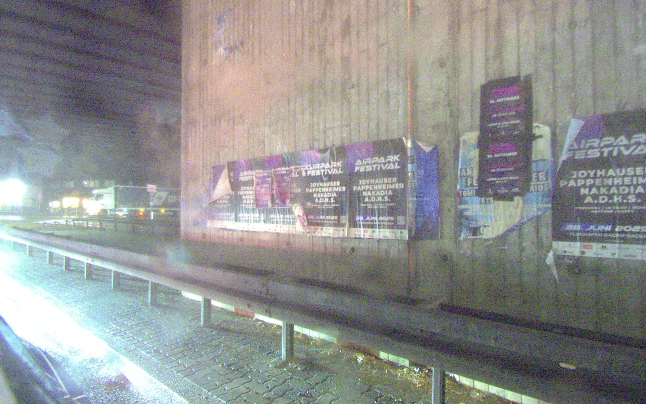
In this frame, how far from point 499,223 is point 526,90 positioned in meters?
0.88

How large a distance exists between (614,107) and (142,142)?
67.1 ft

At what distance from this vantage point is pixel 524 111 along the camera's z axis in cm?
225

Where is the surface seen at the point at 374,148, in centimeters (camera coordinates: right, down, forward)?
(50, -45, 295)

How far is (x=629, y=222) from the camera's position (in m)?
1.91

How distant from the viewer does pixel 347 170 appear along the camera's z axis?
10.4 ft

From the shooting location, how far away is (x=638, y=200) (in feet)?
6.20

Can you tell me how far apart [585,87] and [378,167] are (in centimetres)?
147

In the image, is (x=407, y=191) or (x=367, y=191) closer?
(x=407, y=191)

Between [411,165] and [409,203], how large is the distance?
0.31 meters

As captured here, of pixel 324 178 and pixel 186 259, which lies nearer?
pixel 324 178

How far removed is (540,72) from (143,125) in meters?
16.2

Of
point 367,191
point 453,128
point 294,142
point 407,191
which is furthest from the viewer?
point 294,142

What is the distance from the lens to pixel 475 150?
2.47 m

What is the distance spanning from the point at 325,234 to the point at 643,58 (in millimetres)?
2482

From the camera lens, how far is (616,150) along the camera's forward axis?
6.41 feet

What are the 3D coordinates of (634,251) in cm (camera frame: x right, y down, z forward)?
(179, 28, 190)

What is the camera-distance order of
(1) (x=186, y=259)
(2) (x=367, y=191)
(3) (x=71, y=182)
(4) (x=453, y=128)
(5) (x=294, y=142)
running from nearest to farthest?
1. (4) (x=453, y=128)
2. (2) (x=367, y=191)
3. (5) (x=294, y=142)
4. (1) (x=186, y=259)
5. (3) (x=71, y=182)

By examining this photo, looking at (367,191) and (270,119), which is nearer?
(367,191)

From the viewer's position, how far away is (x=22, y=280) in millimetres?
6150

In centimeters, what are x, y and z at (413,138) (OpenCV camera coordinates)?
(78, -49, 274)

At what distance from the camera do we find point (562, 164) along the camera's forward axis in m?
2.12

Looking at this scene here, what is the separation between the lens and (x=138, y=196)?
46000 mm
